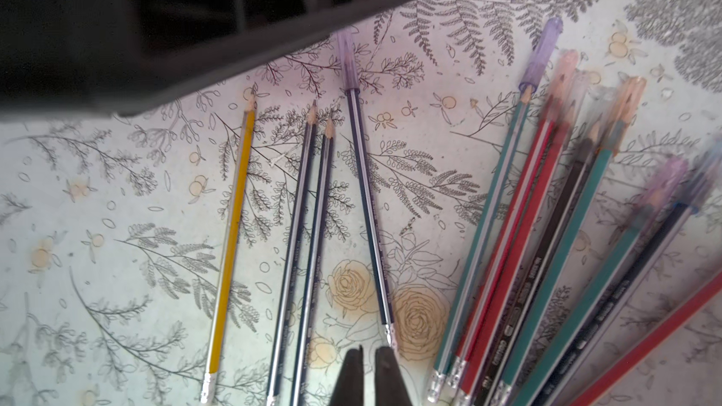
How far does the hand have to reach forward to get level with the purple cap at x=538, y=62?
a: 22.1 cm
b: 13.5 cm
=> b
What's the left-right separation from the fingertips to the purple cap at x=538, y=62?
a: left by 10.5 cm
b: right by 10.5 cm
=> b
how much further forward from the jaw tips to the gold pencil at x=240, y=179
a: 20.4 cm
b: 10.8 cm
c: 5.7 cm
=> b
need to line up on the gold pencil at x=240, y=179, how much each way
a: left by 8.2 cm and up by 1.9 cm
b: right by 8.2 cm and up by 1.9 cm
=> a
